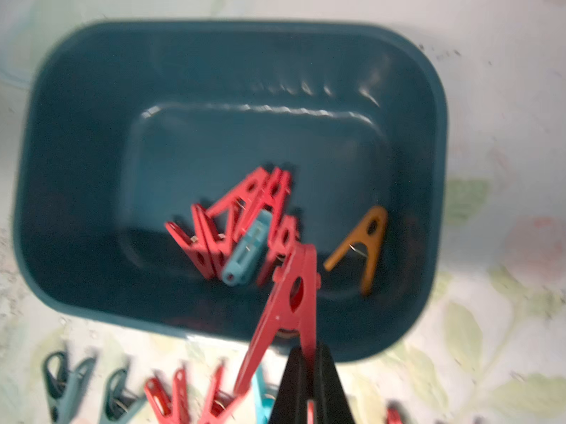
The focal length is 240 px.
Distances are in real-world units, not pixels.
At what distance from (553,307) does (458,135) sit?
0.132 m

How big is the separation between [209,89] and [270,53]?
0.068 m

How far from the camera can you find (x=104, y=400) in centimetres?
20.1

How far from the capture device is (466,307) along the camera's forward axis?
16.1 cm

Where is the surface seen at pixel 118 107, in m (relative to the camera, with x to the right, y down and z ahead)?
(-0.128, -0.076, 0.204)

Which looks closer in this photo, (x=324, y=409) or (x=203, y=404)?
(x=324, y=409)

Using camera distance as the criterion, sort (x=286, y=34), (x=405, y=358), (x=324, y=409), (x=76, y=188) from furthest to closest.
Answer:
1. (x=76, y=188)
2. (x=405, y=358)
3. (x=286, y=34)
4. (x=324, y=409)

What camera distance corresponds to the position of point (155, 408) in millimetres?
194

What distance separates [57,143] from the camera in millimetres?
177

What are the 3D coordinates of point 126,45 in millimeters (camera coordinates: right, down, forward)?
(-99, -100, 167)

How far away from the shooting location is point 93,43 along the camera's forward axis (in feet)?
0.542

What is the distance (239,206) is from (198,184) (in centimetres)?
4.3

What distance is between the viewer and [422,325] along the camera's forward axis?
0.547 ft

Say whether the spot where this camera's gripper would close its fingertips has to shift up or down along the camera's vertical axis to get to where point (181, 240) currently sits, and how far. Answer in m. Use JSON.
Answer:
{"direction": "up", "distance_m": 0.032}

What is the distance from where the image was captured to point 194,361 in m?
0.202

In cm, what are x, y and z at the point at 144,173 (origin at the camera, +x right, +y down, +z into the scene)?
(-11.9, -3.1, 22.1)

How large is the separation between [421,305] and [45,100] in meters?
0.252

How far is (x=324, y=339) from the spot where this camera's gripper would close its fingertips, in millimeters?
43

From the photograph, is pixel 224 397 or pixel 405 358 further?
pixel 224 397

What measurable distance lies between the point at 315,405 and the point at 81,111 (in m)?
0.228

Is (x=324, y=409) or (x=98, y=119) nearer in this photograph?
(x=324, y=409)

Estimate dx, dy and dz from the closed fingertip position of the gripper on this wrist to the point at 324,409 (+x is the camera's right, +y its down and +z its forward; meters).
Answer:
(0.002, -0.005, -0.032)

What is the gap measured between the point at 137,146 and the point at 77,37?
7.7 centimetres

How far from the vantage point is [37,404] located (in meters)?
0.230

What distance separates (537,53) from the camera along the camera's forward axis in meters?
0.164

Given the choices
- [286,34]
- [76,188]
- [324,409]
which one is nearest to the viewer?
[324,409]

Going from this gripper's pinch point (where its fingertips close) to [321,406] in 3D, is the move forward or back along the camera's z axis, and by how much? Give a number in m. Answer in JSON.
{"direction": "back", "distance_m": 0.030}
